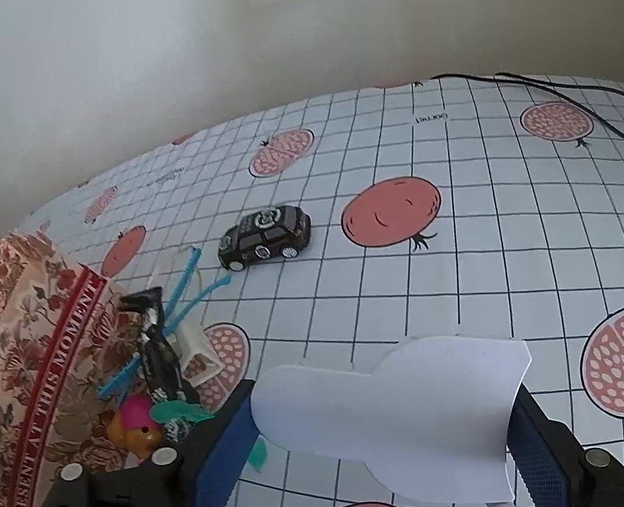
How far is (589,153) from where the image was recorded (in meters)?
0.210

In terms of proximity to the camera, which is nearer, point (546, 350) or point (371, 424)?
point (371, 424)

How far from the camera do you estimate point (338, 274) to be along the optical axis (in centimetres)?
22.9

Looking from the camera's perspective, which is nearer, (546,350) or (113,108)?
(546,350)

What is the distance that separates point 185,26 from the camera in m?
0.380

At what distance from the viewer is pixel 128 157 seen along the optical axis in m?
0.582

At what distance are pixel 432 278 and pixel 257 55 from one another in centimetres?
36.8

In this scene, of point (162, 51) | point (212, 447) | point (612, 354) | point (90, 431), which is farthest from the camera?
point (162, 51)

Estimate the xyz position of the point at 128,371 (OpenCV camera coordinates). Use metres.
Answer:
(-0.118, 0.069, 0.192)

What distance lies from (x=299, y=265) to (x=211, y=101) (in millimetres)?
349

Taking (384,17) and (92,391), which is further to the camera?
(384,17)

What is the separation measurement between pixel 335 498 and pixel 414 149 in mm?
258

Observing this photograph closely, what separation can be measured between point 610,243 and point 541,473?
179mm

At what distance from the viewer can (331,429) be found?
0.095 meters

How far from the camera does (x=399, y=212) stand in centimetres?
24.2

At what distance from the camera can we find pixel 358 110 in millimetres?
343

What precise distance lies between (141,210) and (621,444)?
0.483 meters

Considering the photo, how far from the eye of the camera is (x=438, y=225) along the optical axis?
8.77 inches

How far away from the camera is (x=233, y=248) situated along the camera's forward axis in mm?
252

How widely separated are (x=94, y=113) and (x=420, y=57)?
53.3 cm

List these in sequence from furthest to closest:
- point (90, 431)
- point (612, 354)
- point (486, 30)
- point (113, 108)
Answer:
point (113, 108) > point (486, 30) > point (90, 431) > point (612, 354)

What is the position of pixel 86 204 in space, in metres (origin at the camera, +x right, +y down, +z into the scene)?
(-0.387, -0.090, 0.513)

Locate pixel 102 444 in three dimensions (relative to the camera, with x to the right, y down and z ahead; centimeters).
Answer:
(-15.2, 12.3, 18.8)
